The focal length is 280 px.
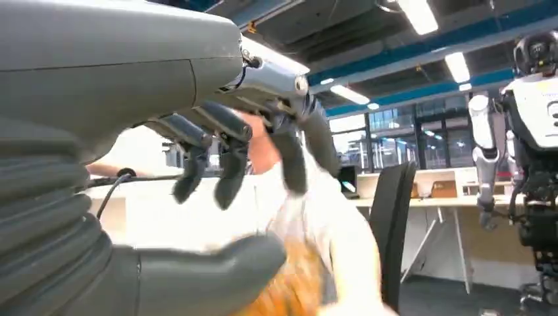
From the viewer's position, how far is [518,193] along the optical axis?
160.7 centimetres

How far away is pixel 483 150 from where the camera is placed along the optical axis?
5.184 feet

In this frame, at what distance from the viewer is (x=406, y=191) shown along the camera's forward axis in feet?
2.030

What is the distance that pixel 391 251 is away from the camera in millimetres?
598

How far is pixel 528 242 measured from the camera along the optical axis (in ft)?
5.136

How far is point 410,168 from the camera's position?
63.1 cm

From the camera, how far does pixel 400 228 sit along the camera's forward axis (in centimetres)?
60.7
